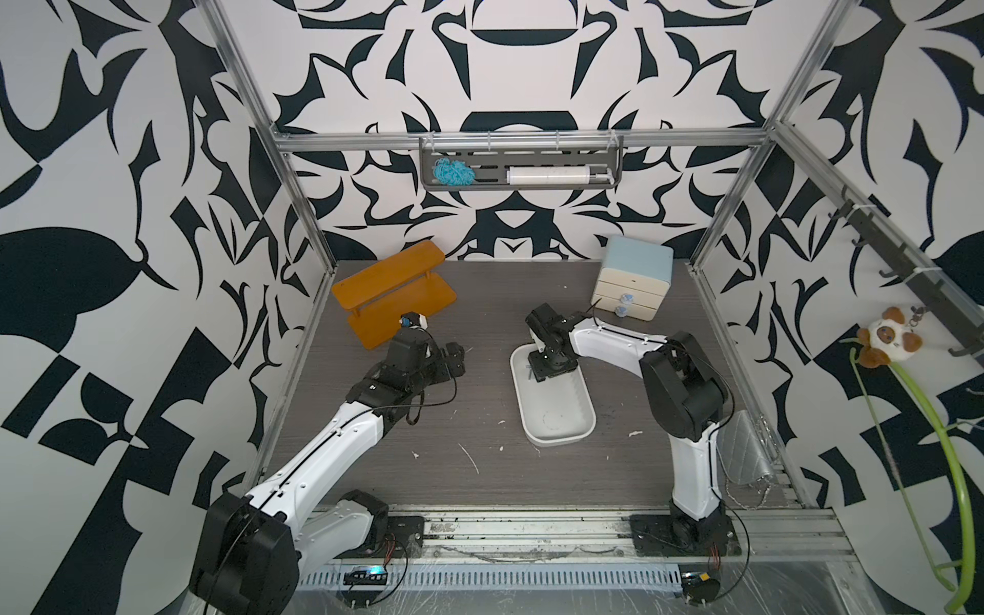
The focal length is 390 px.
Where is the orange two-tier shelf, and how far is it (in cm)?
(378, 296), 96.1 cm
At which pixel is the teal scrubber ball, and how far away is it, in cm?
(447, 170), 92.1 cm
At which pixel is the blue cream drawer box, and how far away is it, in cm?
(634, 277), 98.6 cm
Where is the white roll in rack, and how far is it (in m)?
(515, 175), 0.917 m
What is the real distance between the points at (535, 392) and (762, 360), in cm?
58.7
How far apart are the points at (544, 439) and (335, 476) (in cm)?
44.8
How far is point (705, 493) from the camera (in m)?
0.616
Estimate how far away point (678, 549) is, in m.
0.727
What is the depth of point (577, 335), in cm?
69.5
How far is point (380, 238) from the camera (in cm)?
118.8
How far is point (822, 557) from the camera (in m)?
0.729
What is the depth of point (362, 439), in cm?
52.9
